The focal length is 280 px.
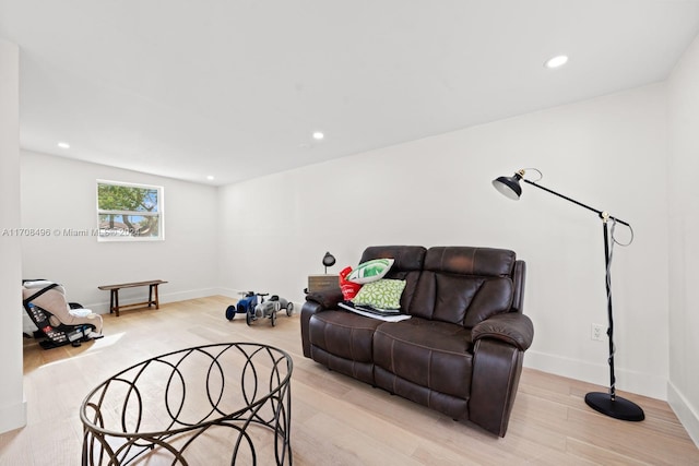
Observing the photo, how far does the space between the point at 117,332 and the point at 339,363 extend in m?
3.01

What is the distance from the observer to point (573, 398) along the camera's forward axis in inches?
77.7

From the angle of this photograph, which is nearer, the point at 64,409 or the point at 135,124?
the point at 64,409

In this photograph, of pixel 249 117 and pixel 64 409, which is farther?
pixel 249 117

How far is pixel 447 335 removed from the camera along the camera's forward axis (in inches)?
74.4

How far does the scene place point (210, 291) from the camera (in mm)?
5637

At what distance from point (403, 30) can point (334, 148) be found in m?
2.04

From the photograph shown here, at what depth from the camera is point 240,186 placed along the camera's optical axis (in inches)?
211

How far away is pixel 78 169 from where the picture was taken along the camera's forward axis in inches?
159

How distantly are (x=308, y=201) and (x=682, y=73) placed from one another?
3.71 metres

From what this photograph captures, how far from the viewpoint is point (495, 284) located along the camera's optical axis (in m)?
2.17

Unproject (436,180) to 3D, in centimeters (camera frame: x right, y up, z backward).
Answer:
(94, 57, -302)

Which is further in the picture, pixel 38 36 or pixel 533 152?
pixel 533 152

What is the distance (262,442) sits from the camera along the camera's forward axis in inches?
61.9

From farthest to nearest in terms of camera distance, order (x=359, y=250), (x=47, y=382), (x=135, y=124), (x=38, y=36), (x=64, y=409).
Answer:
(x=359, y=250) > (x=135, y=124) > (x=47, y=382) > (x=64, y=409) > (x=38, y=36)

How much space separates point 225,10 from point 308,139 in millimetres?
1796

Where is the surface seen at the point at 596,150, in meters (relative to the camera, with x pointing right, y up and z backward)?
(1.95, 0.65, -2.21)

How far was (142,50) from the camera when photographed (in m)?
1.68

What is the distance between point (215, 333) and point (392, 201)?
2.66 metres

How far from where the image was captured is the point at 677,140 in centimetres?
179

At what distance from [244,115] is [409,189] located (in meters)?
1.87

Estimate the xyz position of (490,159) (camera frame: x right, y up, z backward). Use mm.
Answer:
(1357, 702, -2689)

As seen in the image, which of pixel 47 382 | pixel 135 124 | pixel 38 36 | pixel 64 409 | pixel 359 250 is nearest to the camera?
pixel 38 36
